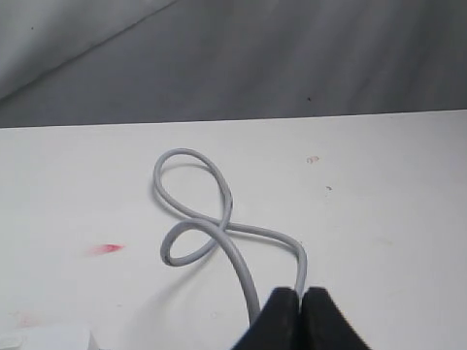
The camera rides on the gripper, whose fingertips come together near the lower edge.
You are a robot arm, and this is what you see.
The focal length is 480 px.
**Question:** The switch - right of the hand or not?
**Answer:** No.

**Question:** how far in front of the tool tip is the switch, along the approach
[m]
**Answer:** Around 0.158 metres to go.

